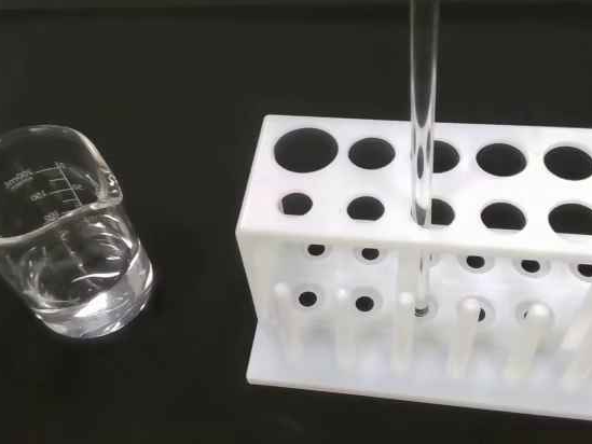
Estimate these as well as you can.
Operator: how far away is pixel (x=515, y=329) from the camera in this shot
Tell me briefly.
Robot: Maybe 32.9 cm.
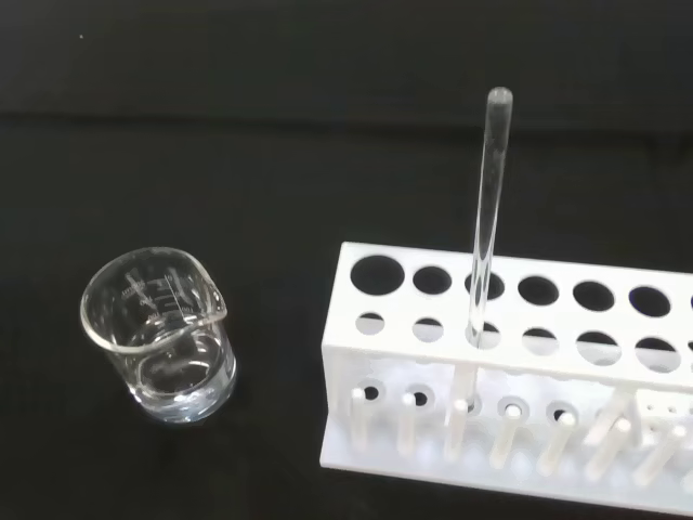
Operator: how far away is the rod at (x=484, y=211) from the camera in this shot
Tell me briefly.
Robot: Maybe 25.3 cm.
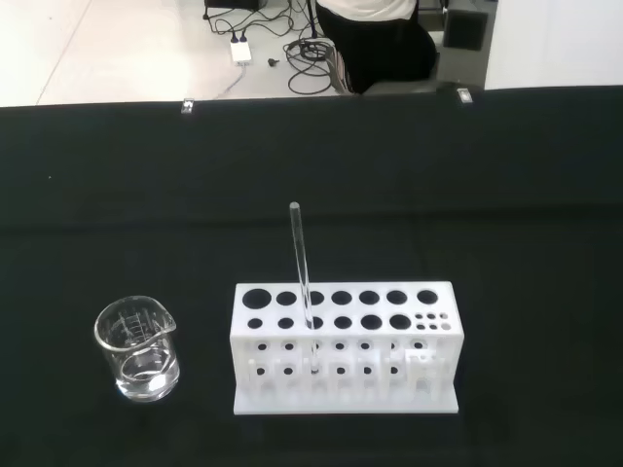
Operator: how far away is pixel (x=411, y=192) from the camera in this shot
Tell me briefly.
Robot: Maybe 87.8 cm.
